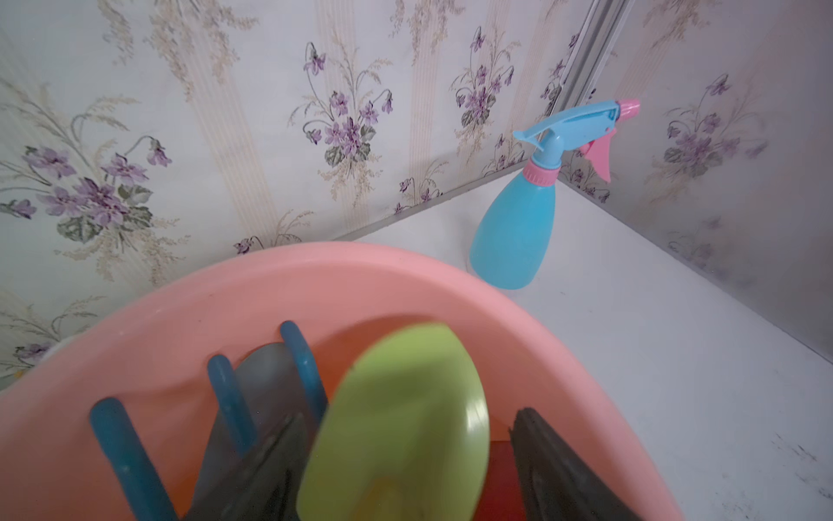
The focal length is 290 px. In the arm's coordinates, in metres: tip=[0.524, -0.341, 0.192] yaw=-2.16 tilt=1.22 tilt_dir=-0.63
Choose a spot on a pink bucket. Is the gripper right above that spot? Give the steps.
Pink bucket: at (351, 290)
Spot straight below the gripper: (389, 495)
Offset right in the picture ≈ -0.028 m
Offset up in the picture ≈ 0.057 m
Picture right, in the arm's axes = (cos(yaw), sin(yaw)) = (cos(-2.16), sin(-2.16)) = (-0.556, -0.831)
Picture up, in the arm's axes = (-sin(yaw), cos(yaw)) = (0.831, -0.556)
Move = offset right · picture right + offset up · picture up = -0.028 · (-0.556, -0.831) + 0.057 · (0.831, -0.556) = (0.063, -0.008) m
Goal = tip + move = (0.524, -0.341) + (0.063, -0.008) = (0.587, -0.349) m
Length of the move = √(0.063² + (-0.008)²) = 0.064 m
Lined up (within 0.02 m)? 0.064 ≥ 0.02, so no
